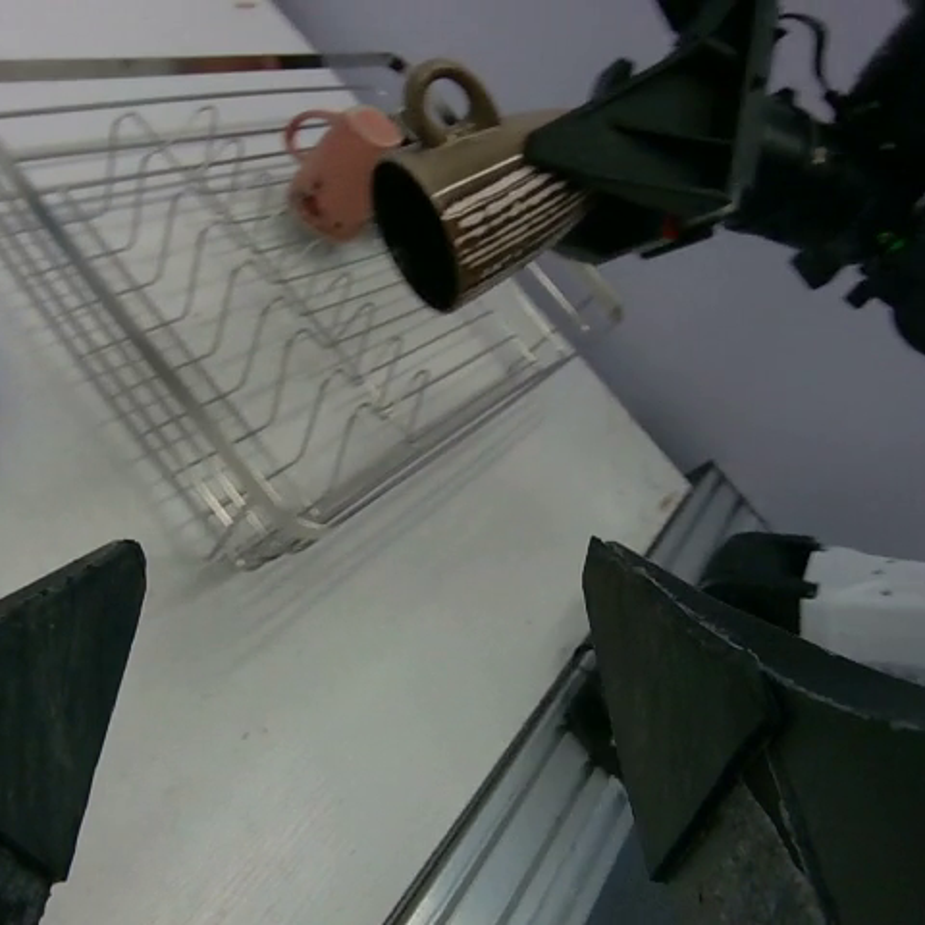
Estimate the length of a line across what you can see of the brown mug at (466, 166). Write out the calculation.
Physical size ≈ 8.1 cm
Endpoints: (410, 72), (524, 262)
Size in pixels = √((524 - 410)² + (262 - 72)²) = 222 px
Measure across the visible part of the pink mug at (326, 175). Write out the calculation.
Physical size ≈ 9.2 cm
Endpoints: (307, 224), (355, 106)
Size in pixels = √((355 - 307)² + (224 - 106)²) = 127 px
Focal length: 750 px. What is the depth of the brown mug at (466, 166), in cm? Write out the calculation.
Depth = focal length · physical size / size in pixels = 750 · 8.1 / 222 = 27.4 cm
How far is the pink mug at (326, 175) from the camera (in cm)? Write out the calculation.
Depth = focal length · physical size / size in pixels = 750 · 9.2 / 127 = 54.3 cm
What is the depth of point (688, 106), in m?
0.298
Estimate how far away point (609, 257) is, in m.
0.359
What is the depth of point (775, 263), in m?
0.678
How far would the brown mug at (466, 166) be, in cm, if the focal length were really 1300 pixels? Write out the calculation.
Depth = focal length · physical size / size in pixels = 1300 · 8.1 / 222 = 47.4 cm
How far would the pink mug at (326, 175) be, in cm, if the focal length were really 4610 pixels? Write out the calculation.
Depth = focal length · physical size / size in pixels = 4610 · 9.2 / 127 = 334.0 cm
